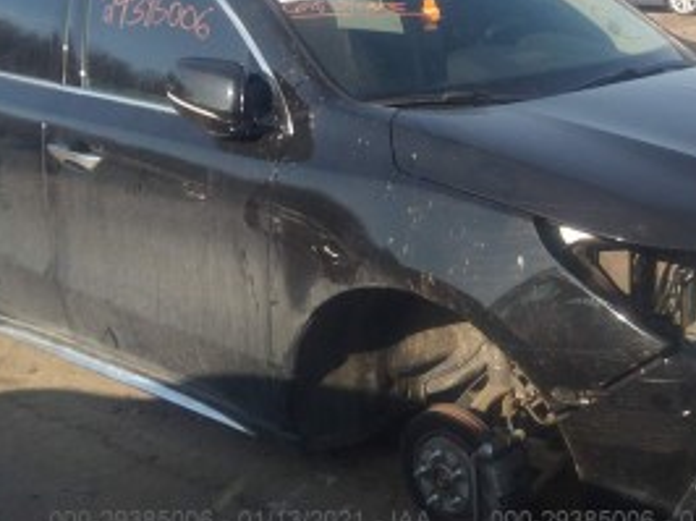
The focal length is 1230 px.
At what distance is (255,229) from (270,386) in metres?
0.47

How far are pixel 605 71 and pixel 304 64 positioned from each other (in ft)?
3.36

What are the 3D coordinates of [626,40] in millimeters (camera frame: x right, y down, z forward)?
(999, -789, 4297)

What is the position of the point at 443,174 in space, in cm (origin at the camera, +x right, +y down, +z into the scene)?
(25, -22, 314)

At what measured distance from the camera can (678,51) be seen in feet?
14.2

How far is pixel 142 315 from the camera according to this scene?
4079mm

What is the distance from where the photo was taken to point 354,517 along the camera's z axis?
3.69 metres

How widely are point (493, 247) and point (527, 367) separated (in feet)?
1.00

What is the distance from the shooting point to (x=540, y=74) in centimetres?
380

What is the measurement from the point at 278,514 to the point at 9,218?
1.56 metres

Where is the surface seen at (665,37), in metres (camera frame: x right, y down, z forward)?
(1.19, -0.84, 4.48)

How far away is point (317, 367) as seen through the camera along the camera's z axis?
3621 mm

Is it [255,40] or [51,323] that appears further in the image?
[51,323]

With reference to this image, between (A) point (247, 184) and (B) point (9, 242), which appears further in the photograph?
(B) point (9, 242)

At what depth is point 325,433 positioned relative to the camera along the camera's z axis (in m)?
3.72

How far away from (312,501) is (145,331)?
0.80m

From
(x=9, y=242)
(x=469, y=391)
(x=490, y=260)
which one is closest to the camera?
(x=490, y=260)

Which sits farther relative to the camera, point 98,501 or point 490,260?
point 98,501

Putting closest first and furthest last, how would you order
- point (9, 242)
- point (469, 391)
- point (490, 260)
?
1. point (490, 260)
2. point (469, 391)
3. point (9, 242)

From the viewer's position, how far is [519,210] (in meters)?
2.97

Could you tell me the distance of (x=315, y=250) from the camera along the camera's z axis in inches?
134

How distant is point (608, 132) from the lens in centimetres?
321

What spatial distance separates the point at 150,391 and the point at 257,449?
1.33 ft
